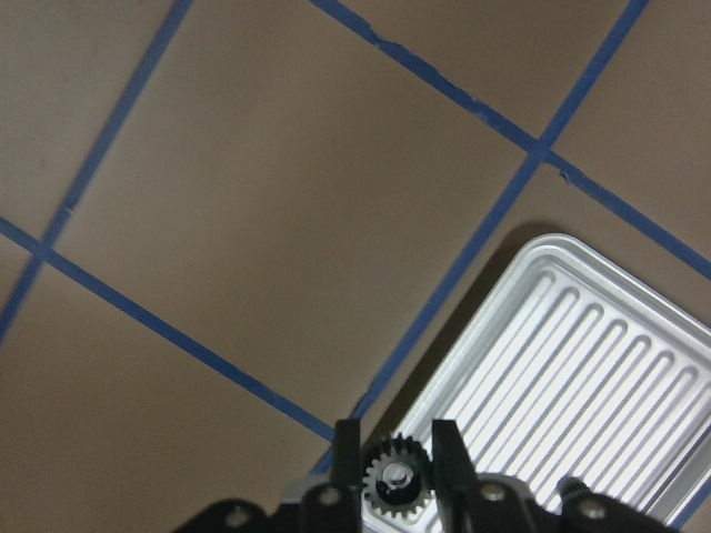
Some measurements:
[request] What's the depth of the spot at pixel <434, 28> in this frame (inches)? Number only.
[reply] 12.7
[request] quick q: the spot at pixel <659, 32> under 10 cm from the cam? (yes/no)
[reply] No.
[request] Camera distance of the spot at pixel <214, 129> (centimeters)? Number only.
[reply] 33.6
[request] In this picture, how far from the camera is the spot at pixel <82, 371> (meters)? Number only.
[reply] 0.364
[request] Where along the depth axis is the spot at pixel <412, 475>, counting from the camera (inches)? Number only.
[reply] 5.9
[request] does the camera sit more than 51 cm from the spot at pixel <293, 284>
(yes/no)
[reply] No.
